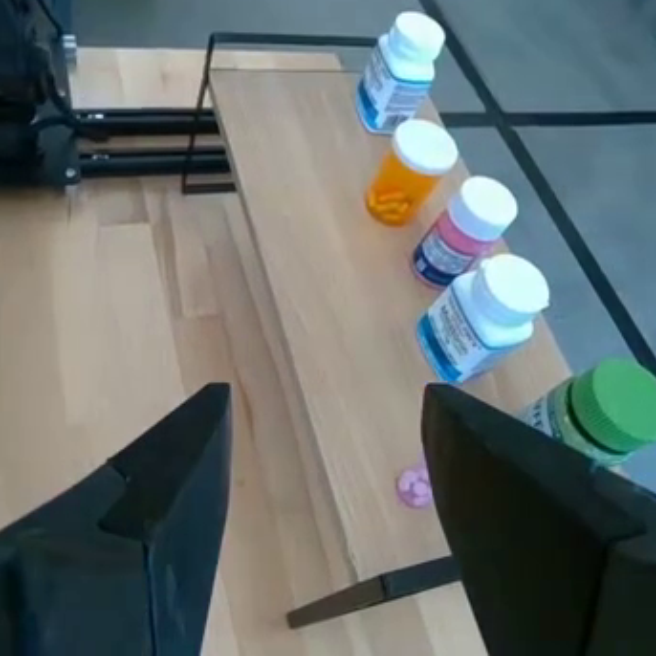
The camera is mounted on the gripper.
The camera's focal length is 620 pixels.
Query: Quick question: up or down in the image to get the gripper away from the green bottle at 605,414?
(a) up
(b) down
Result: a
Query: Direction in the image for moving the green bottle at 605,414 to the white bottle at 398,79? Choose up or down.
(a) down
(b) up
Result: b
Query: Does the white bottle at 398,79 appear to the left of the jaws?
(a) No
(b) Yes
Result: a
